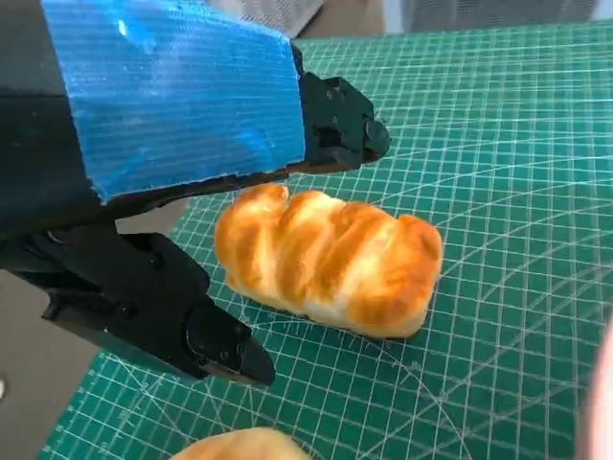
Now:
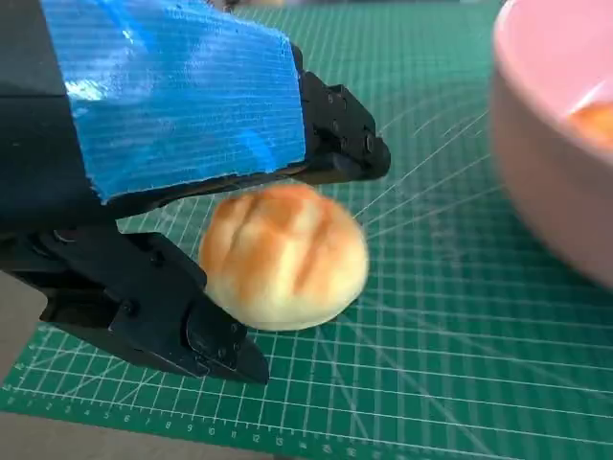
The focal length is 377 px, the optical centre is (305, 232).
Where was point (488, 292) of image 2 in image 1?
out of view
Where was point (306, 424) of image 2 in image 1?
out of view
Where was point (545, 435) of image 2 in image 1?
out of view
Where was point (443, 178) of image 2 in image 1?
[515, 405]
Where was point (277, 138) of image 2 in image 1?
moved
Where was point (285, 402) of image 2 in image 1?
out of view
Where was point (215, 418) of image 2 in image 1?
out of view
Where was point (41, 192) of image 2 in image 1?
on the gripper
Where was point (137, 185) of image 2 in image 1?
on the gripper
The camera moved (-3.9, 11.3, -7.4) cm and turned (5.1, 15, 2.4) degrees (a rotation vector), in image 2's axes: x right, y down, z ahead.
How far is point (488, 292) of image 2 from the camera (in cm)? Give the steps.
Match in image 1: out of view, so can't triangulate
Estimated depth ≈ 18.2 cm
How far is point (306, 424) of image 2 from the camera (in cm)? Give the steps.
Match in image 1: out of view, so can't triangulate
Estimated depth ≈ 15.2 cm
